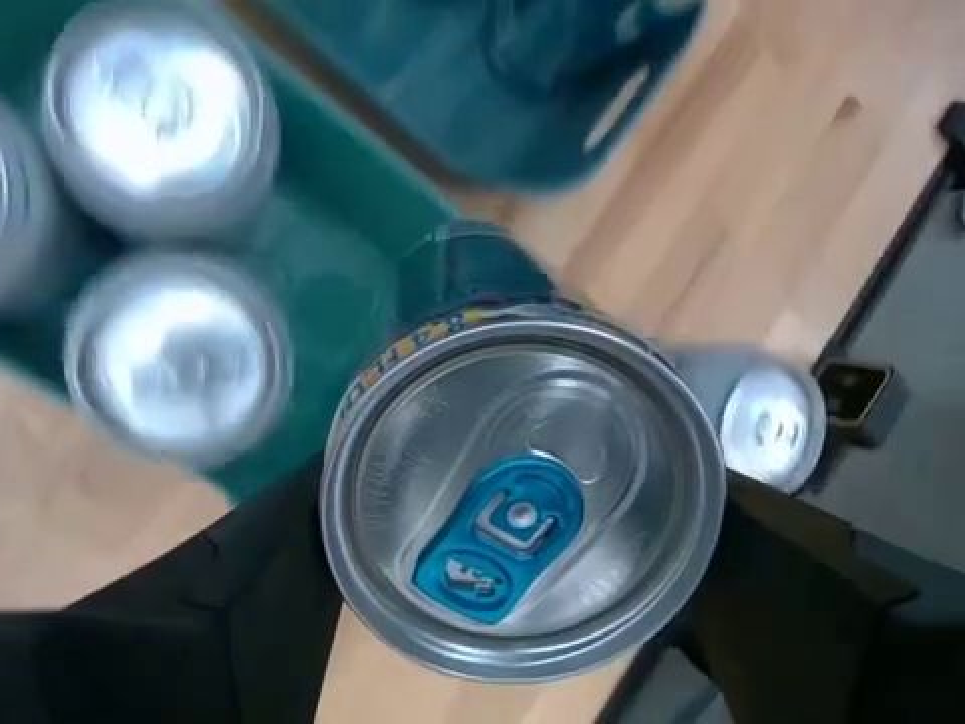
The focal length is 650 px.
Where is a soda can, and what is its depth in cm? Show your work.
Position in the image: (179, 354)
Edge pixels: (151, 454), (208, 259)
Size in the image = √((208 - 151)² + (454 - 259)²) = 203 px
True size ≈ 5.9 cm
Distance = focal length · true size / size in the image = 650 · 5.9 / 203 = 18.9 cm
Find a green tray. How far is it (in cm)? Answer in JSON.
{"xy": [354, 210], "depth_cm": 29.7}
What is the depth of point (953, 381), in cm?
151.7
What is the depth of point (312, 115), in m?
0.242
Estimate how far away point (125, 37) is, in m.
0.177
